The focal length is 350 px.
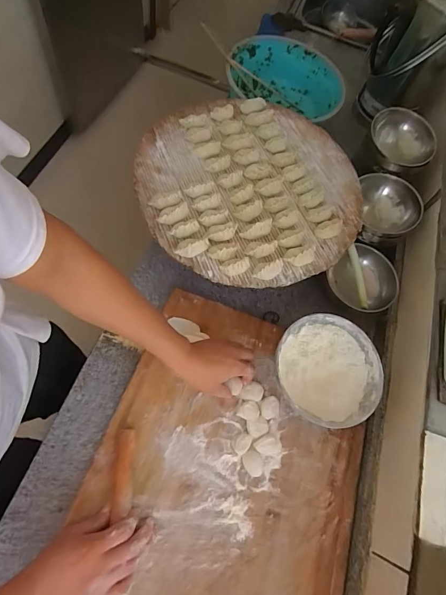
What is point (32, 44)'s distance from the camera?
4.144 feet

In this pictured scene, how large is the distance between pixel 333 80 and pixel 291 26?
1.025ft

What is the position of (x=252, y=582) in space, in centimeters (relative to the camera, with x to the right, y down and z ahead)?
(4.1, 38.5, 51.2)

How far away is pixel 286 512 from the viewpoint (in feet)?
1.78

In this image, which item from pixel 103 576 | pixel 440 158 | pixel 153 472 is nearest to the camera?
pixel 103 576

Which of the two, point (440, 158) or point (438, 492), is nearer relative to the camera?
point (438, 492)

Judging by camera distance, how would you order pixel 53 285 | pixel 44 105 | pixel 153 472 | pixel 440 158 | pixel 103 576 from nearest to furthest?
pixel 53 285 → pixel 103 576 → pixel 153 472 → pixel 440 158 → pixel 44 105

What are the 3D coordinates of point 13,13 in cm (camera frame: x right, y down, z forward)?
(-73.7, -99.9, 118.2)

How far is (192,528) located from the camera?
0.52 meters

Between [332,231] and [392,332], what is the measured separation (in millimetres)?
225

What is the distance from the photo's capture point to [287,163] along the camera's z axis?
0.65 meters

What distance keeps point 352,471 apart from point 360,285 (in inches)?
12.54

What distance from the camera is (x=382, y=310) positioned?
0.64 metres

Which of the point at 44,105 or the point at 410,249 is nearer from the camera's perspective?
the point at 410,249

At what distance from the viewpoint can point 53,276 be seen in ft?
1.32

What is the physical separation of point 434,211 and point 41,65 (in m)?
1.48

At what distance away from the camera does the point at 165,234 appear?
578 millimetres

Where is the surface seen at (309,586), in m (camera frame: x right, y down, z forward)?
(0.120, 0.397, 0.520)

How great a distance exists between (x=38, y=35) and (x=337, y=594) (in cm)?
177.2

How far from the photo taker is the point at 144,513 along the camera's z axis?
1.712 ft

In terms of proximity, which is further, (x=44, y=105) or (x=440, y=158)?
(x=44, y=105)

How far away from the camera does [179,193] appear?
0.60 meters

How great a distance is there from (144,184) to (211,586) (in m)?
0.61
